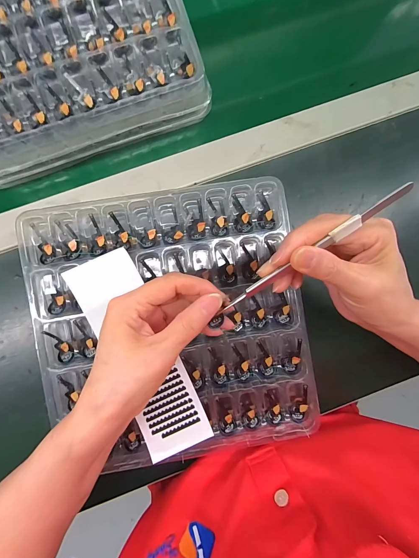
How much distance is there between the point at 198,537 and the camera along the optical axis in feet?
0.69

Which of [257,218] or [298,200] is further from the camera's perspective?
[298,200]

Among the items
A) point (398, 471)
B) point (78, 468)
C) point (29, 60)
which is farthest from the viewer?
point (29, 60)

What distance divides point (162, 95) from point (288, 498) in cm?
37.8

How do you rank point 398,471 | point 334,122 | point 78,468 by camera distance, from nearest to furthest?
point 78,468 < point 398,471 < point 334,122

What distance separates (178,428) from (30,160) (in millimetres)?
296

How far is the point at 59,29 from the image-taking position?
25.0 cm

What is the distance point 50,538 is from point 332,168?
1.504ft

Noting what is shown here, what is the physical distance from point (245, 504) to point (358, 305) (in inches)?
7.43

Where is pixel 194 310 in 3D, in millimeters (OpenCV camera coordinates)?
(-11, 22, 193)

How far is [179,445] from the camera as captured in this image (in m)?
0.25

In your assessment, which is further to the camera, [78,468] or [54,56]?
[54,56]

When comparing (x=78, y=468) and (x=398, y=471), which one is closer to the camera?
(x=78, y=468)

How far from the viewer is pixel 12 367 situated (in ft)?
0.98

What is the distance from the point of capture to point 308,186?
0.33m

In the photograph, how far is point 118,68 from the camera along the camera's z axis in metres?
0.25

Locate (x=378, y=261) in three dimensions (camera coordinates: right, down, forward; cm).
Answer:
(11.8, -1.2, 19.0)

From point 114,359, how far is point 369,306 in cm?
18.1

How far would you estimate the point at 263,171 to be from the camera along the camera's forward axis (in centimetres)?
31.6

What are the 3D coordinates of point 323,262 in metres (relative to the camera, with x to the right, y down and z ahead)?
(0.077, -0.011, 0.183)

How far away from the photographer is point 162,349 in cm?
17.9

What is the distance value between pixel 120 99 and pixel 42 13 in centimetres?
9.9

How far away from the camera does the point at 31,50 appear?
249 mm
